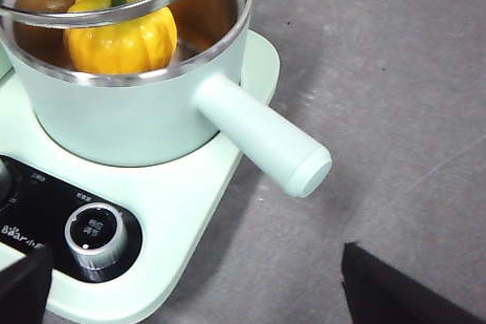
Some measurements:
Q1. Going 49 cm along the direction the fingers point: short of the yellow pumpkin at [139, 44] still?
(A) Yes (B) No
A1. B

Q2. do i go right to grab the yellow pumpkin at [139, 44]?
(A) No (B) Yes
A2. A

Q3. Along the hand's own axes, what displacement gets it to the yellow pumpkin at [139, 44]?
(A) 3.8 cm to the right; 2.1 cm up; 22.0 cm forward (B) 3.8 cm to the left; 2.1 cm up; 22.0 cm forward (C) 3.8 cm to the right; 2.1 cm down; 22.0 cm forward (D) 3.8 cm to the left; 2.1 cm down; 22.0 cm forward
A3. B

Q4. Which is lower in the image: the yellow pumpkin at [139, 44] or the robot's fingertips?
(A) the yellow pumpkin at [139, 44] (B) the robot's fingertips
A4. B

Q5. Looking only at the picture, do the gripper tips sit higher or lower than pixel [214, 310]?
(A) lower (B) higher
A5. B

